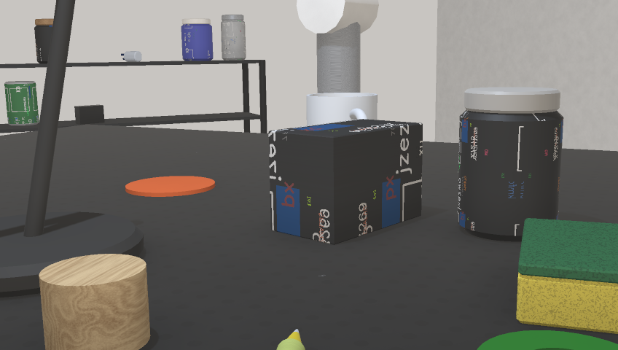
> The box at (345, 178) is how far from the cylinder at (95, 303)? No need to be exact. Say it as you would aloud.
twenty-three centimetres
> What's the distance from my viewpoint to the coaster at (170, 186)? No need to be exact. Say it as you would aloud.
sixty-nine centimetres
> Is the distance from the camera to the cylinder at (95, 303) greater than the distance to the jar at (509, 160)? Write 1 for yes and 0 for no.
0
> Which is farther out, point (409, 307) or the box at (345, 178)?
the box at (345, 178)
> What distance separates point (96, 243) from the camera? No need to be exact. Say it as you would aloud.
forty-three centimetres
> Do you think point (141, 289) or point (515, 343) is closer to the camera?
point (515, 343)
